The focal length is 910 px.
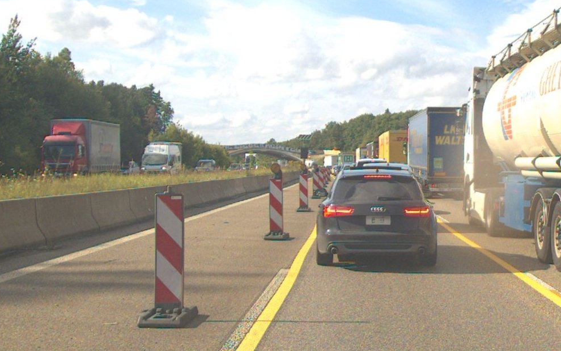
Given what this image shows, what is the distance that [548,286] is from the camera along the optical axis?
11.5 meters

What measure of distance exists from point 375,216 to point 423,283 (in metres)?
1.67

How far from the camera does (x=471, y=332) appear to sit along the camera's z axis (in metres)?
8.31

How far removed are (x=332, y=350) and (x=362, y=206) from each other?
5721mm

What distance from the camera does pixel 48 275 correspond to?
1293cm

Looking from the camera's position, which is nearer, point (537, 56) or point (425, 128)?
point (537, 56)

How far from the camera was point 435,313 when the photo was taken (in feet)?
30.8

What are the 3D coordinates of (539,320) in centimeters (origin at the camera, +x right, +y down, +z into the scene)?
(257, 138, 892)

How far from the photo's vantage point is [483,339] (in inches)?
315

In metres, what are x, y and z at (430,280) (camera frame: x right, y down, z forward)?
(2.08, 1.39, 12.53)

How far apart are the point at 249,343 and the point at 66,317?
7.32 feet

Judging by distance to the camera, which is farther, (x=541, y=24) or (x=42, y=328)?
(x=541, y=24)

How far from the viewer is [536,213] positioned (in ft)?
49.2

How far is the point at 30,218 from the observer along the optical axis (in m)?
17.4

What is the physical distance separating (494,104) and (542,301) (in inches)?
398

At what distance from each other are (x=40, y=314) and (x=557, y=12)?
8.45 metres

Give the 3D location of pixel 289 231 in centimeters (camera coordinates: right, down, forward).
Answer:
(22, 122, 2100)

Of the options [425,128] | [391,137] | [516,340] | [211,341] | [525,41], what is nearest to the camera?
[516,340]

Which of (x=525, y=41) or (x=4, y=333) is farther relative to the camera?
(x=525, y=41)

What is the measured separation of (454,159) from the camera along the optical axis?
4057 cm

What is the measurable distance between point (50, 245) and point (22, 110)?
67.3m

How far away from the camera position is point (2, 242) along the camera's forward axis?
15.8 metres

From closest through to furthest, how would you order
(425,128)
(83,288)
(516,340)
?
1. (516,340)
2. (83,288)
3. (425,128)
